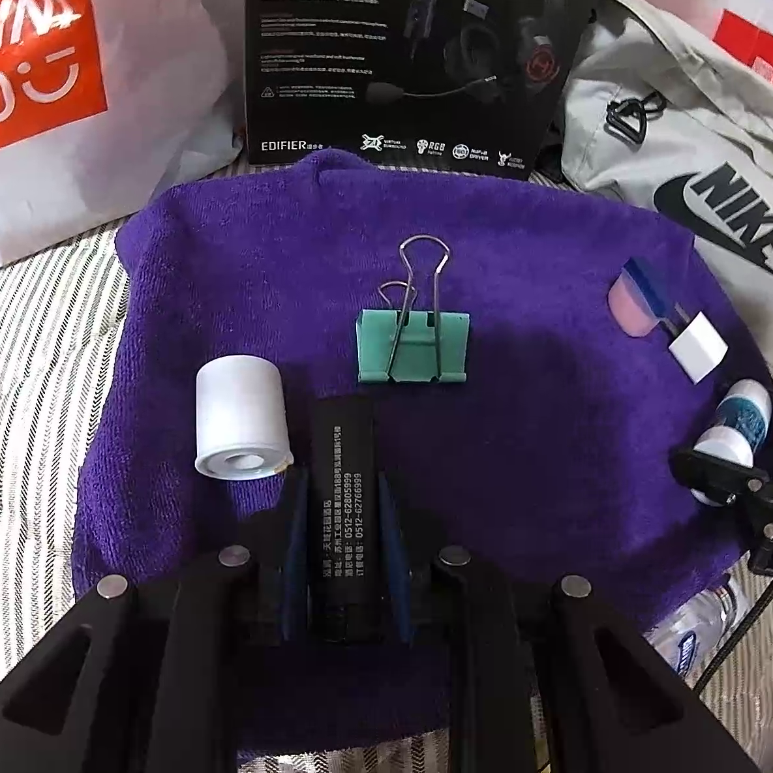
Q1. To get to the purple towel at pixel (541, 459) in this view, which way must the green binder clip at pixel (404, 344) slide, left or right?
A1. right

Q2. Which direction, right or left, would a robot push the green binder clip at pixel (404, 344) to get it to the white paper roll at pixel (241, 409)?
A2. left

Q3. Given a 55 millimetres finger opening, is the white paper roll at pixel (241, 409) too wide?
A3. no

